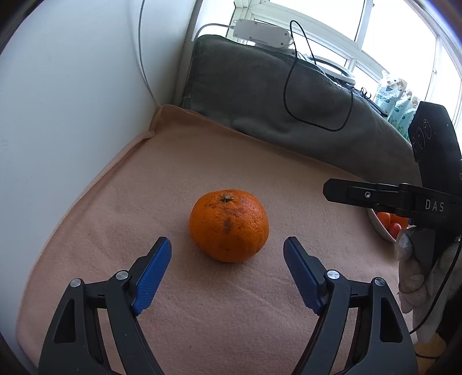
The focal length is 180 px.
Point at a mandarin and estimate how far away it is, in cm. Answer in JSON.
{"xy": [229, 225], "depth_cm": 13.5}
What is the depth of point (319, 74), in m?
0.240
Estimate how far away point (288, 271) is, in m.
0.162
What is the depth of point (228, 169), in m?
0.267
